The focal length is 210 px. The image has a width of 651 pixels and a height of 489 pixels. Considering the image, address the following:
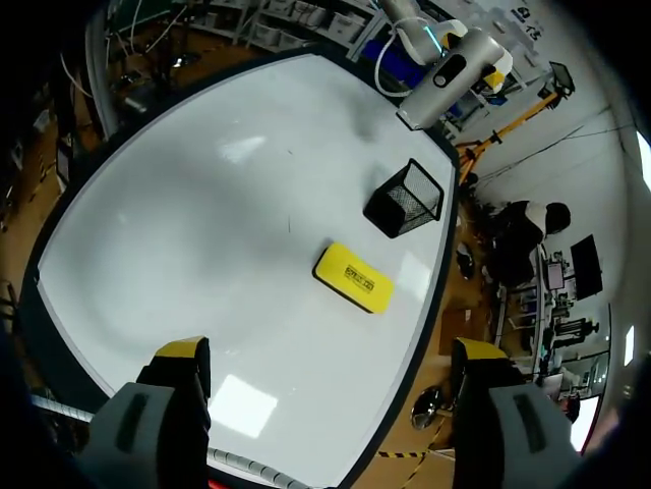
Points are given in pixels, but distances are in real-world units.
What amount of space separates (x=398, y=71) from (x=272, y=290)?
1853 millimetres

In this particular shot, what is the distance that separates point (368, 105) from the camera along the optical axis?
1.512 ft

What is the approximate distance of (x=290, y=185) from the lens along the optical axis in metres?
0.296

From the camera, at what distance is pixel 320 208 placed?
30.8 centimetres

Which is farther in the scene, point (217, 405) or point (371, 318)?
point (371, 318)

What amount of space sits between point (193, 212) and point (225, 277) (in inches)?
3.67

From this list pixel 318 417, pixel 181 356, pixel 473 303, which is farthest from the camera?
pixel 473 303

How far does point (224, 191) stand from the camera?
0.826ft

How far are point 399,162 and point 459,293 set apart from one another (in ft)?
5.378

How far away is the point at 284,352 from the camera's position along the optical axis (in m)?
0.230

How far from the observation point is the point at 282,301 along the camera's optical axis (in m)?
0.248

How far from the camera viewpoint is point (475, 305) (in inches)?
66.87

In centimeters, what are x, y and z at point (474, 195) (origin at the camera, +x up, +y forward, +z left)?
(70.5, 227.3, -186.7)

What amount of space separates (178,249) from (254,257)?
0.098 metres

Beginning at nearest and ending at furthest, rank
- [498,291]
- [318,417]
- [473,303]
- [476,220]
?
[318,417] → [473,303] → [498,291] → [476,220]

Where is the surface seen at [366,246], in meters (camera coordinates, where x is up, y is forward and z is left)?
(0.005, 0.323, -0.055)

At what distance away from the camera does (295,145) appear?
0.322 meters

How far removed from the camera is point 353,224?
12.76 inches

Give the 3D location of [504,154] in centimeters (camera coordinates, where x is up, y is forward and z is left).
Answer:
(106.3, 163.6, -193.9)

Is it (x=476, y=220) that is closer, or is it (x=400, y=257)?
(x=400, y=257)

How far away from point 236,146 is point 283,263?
0.633 ft

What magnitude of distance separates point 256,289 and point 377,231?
8.15 inches

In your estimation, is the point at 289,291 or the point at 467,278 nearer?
the point at 289,291
